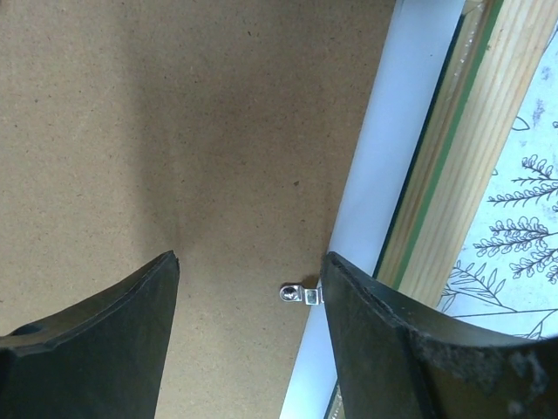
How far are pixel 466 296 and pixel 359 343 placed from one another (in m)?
0.084

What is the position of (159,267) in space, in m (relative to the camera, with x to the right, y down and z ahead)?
(-0.039, 0.019, 0.119)

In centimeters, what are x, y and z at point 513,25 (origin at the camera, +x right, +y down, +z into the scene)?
(6.8, -5.4, 11.5)

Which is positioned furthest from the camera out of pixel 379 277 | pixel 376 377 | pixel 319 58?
pixel 379 277

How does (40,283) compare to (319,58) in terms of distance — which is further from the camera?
(40,283)

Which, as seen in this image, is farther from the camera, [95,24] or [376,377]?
[95,24]

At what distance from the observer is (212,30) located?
124mm

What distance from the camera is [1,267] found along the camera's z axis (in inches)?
6.38

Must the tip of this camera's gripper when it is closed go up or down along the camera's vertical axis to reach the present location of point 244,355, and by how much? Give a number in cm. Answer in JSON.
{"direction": "down", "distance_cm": 4.6}

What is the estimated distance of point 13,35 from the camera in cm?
13.0

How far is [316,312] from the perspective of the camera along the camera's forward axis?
0.521 feet

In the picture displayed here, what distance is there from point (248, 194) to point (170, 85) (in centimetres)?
4.8

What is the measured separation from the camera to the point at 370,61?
126 millimetres

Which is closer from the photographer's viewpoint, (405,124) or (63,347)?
(63,347)

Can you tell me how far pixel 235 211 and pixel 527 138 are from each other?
0.106m

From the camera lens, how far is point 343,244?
0.149 m

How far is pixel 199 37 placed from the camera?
12.5cm

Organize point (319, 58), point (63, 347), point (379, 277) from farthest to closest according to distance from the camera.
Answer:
point (379, 277)
point (319, 58)
point (63, 347)

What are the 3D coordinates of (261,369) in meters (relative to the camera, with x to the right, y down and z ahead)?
(-0.008, 0.073, 0.171)

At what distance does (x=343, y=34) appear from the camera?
0.122 m

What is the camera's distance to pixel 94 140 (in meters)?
0.140

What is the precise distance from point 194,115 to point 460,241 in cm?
10.3

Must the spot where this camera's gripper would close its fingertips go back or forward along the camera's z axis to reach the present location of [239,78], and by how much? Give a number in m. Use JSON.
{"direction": "back", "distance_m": 0.020}

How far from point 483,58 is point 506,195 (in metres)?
0.052

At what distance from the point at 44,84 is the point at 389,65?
12.4cm

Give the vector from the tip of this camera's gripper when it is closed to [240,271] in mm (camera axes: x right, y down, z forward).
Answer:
(-4, 6, 6)

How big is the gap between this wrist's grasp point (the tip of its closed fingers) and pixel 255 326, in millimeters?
34
